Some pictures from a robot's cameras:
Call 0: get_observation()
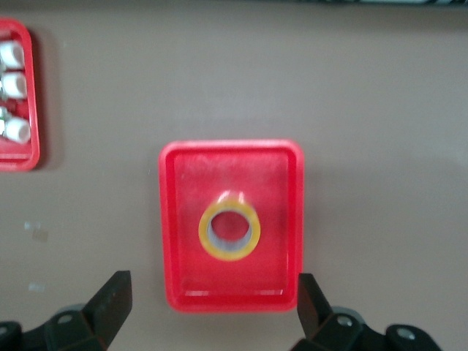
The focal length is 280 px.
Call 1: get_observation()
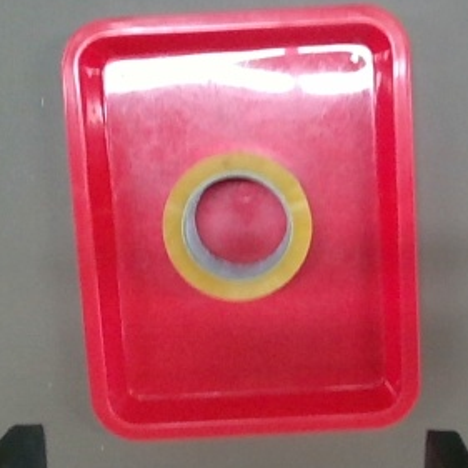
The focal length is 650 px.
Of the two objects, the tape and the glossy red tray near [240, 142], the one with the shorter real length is the tape.
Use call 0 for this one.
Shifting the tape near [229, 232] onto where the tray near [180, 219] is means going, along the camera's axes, 9.8 cm left, 2.6 cm up and 0.3 cm back.
